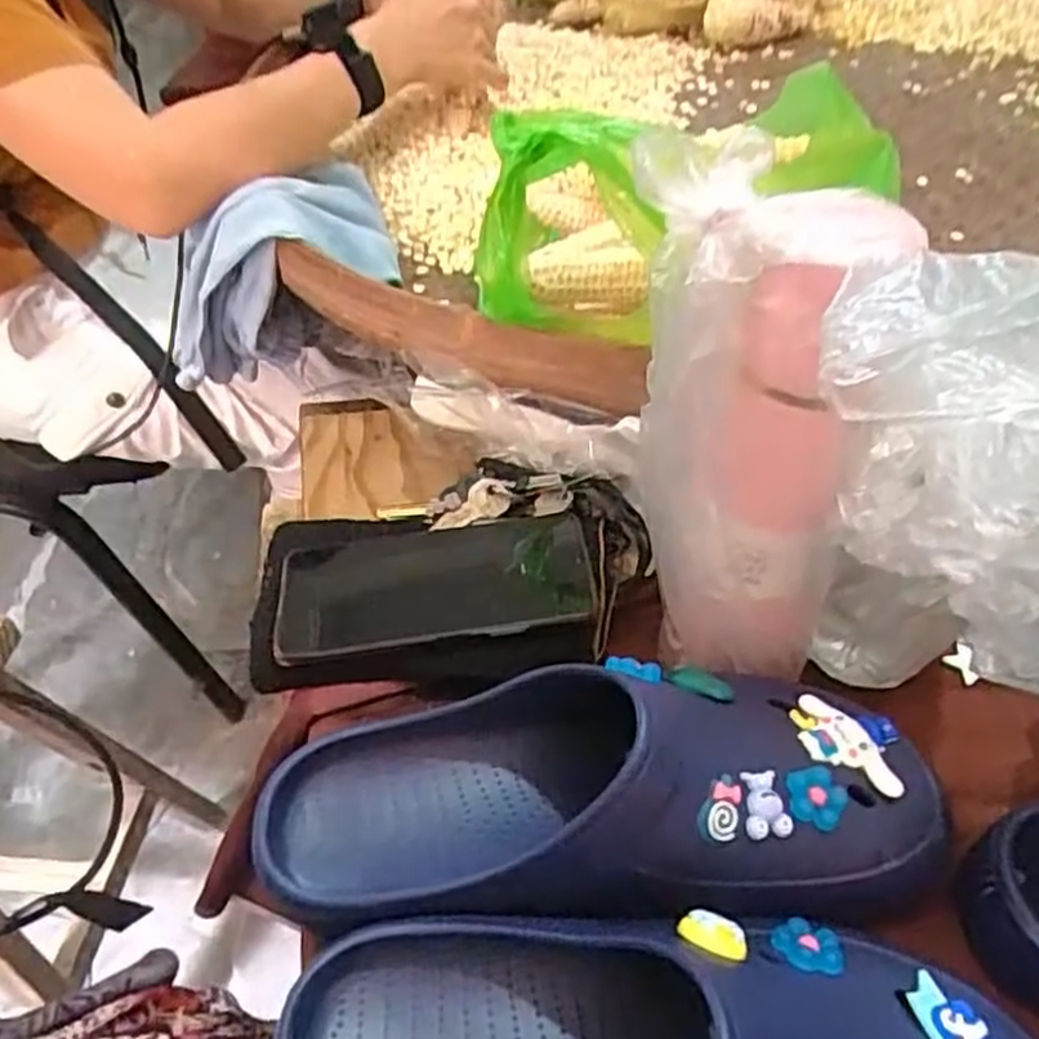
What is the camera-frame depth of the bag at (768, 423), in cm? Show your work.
Edges: (758, 130), (758, 674)
Physical size across the line of sight ~ 24.2 cm
Apparent size = 674 - 130 = 544 px
Focal length ~ 880 px
Depth = focal length * physical size / apparent size = 880 * 24.2 / 544 = 39.1 cm
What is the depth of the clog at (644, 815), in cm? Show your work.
Edges: (252, 815), (945, 806)
Physical size across the line of sight ~ 29.1 cm
Apparent size = sqrt((945 - 252)**2 + (815 - 806)**2) = 693 px
Depth = focal length * physical size / apparent size = 880 * 29.1 / 693 = 37.0 cm
